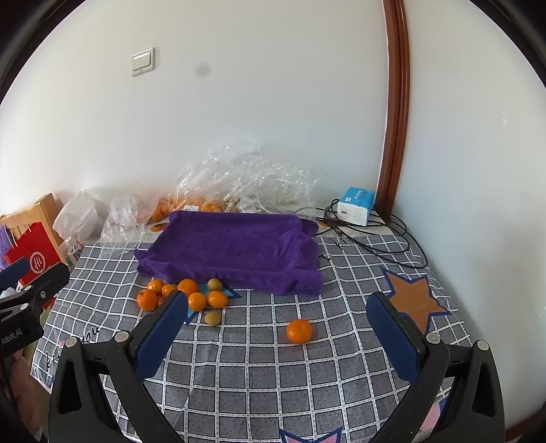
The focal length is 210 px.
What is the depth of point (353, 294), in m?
0.354
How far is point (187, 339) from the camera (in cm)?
28.1
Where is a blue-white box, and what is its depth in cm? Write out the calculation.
Position in the image: (355, 205)
Opposite edges: (338, 200), (371, 209)
Apparent span = sqrt((371 - 338)^2 + (209 - 200)^2) = 34 px
Real span: about 9.4 cm
Distance from the camera = focal length * real span / apparent span = 210 * 9.4 / 34 = 58.1 cm
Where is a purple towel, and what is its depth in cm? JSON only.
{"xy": [232, 249], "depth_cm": 46.7}
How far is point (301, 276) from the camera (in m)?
0.351
